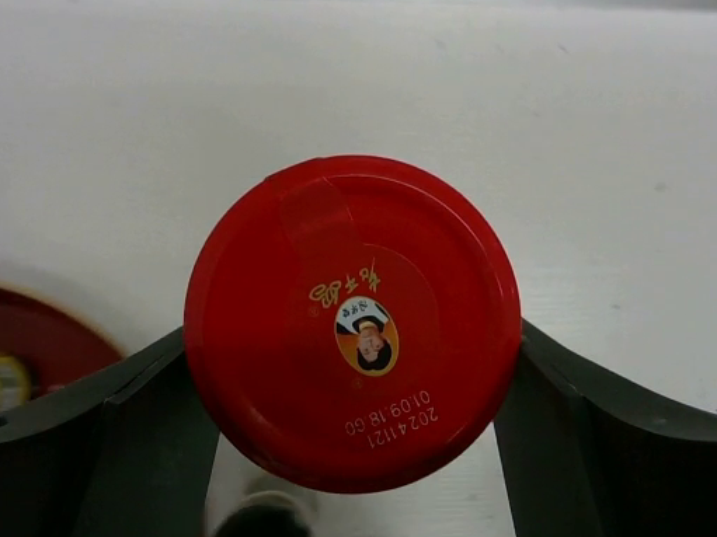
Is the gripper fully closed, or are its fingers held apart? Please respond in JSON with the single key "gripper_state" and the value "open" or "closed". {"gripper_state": "open"}
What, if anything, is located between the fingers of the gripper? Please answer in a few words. A round container with a red lid.
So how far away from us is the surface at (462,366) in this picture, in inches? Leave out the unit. 4.2
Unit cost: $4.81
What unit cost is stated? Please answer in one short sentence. The stated unit cost is $4.81.
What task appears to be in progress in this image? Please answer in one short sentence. The gripper appears to be grasping a round, red-topped container in order to pick it up or move it.
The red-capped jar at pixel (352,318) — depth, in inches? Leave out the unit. 4.2
